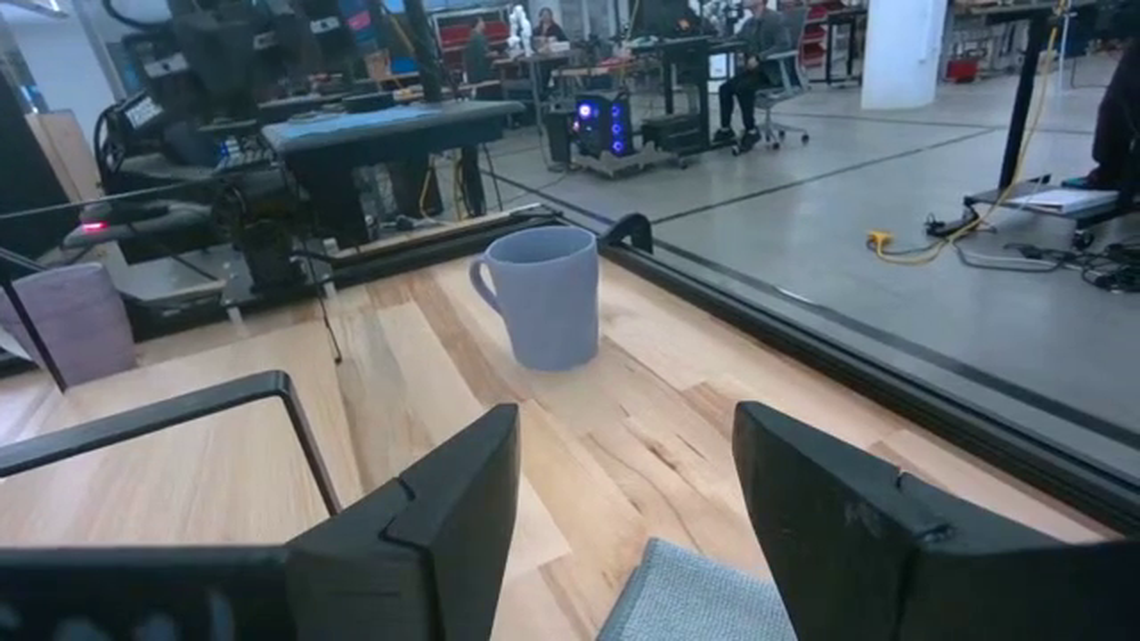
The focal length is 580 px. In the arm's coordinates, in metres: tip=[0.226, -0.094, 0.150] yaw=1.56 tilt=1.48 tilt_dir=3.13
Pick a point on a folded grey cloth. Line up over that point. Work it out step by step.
Folded grey cloth: pixel (702, 597)
Spot straight below the gripper: below the image
Gap right in the image ≈ 0.035 m
Gap up in the image ≈ 0.084 m
Image right, in the arm's axes = (cos(yaw), sin(yaw)) = (cos(1.56), sin(1.56)) = (0.011, 1.000)
Image up, in the arm's axes = (-sin(yaw), cos(yaw)) = (-1.000, 0.011)
Move = gap right · image right + gap up · image up = 0.035 · (0.011, 1.000) + 0.084 · (-1.000, 0.011) = (-0.084, 0.036) m
Goal = tip + move = (0.226, -0.094) + (-0.084, 0.036) = (0.142, -0.058) m
Distance to move = √((-0.084)² + 0.036²) = 0.091 m
Already lined up (within 0.02 m)? 0.091 ≥ 0.02, so no
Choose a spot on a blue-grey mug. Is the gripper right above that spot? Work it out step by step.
Blue-grey mug: pixel (542, 292)
Spot straight below the gripper: below the image
Gap right in the image ≈ -0.039 m
Gap up in the image ≈ 0.318 m
Image right, in the arm's axes = (cos(yaw), sin(yaw)) = (cos(1.56), sin(1.56)) = (0.011, 1.000)
Image up, in the arm's axes = (-sin(yaw), cos(yaw)) = (-1.000, 0.011)
Move = gap right · image right + gap up · image up = -0.039 · (0.011, 1.000) + 0.318 · (-1.000, 0.011) = (-0.318, -0.036) m
Goal = tip + move = (0.226, -0.094) + (-0.318, -0.036) = (-0.092, -0.130) m
Distance to move = √((-0.318)² + (-0.036)²) = 0.320 m
Lined up (within 0.02 m)? 0.320 ≥ 0.02, so no
